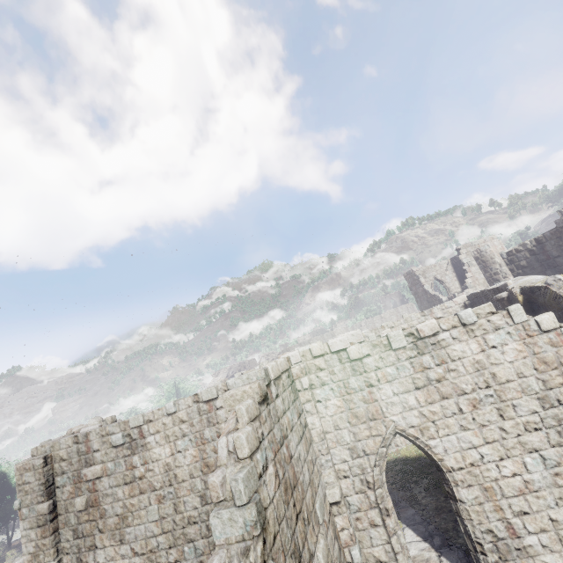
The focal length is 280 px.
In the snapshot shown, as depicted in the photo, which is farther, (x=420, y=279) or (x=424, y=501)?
(x=420, y=279)

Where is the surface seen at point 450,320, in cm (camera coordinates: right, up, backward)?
(478, -111, -795)

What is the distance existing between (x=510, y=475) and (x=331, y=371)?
16.3 feet

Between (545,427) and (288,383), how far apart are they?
648cm

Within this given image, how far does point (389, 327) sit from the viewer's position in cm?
1719

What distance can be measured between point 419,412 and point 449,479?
1753mm

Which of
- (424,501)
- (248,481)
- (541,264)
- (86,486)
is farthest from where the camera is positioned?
(541,264)

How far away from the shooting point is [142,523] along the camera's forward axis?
916 centimetres

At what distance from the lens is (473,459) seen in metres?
7.28

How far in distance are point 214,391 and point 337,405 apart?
398 cm

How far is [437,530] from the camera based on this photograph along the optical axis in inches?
372

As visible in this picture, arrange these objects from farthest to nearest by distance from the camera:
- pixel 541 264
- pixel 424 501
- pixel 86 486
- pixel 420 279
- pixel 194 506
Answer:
pixel 420 279 > pixel 541 264 > pixel 424 501 > pixel 86 486 > pixel 194 506

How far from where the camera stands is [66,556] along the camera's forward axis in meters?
9.58

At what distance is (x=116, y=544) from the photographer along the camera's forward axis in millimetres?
9234

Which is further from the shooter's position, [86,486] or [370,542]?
[86,486]

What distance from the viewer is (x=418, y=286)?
27.9m

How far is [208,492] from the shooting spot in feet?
29.0

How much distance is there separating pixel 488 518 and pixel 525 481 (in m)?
1.30

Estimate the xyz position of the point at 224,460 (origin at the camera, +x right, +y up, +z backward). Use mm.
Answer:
(-957, -3021, -4750)

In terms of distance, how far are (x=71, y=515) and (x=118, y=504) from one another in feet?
6.33

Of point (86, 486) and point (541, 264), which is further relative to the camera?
point (541, 264)

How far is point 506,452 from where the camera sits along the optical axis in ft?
23.4

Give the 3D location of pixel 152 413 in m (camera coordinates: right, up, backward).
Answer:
(-4.49, -4.58, -9.81)
